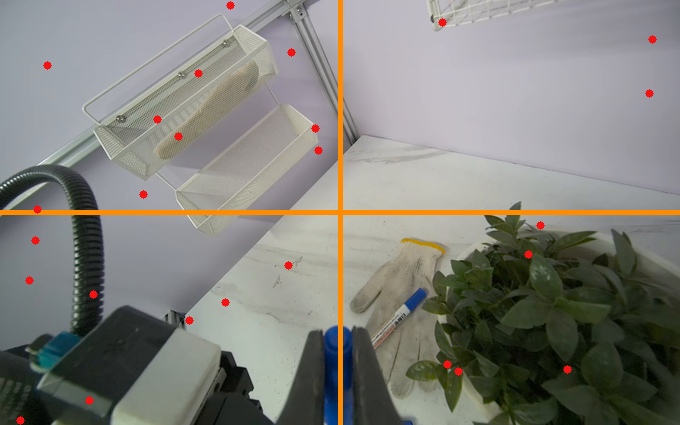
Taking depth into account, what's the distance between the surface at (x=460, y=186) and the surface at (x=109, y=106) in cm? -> 69.1 cm.
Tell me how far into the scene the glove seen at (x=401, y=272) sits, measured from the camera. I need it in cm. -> 40.7 cm.
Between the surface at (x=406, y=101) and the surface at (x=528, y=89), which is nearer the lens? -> The surface at (x=528, y=89).
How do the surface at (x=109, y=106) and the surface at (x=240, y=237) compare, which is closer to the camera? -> The surface at (x=109, y=106).
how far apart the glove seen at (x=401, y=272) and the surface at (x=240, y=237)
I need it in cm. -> 48.5 cm.
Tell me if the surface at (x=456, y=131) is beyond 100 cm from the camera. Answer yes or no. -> No.
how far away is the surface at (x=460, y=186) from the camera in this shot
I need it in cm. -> 46.7 cm.
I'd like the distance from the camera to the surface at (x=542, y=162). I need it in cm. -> 40.1 cm.
